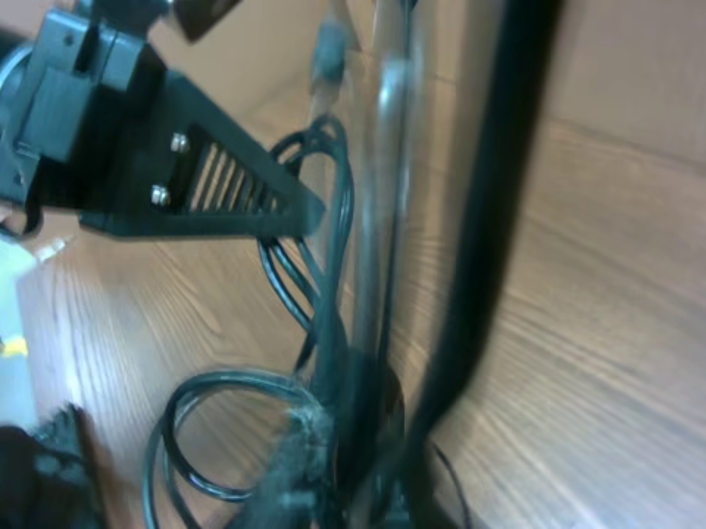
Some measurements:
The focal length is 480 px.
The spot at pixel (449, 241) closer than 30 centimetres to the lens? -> no
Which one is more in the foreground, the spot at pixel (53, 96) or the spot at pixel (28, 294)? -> spot at pixel (53, 96)
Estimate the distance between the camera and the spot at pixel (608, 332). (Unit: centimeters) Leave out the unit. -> 45.7
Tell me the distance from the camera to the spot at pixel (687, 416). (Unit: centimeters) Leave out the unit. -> 39.1
